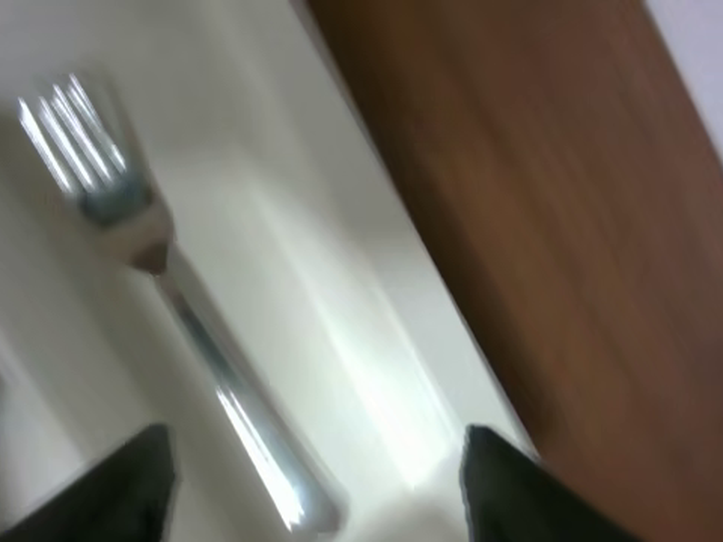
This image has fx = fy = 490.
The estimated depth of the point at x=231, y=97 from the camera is 18.3 cm.
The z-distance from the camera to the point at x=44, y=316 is 16.3 cm.
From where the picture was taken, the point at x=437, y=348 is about 16.0 cm away.
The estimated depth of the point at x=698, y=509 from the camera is 25.9 cm.
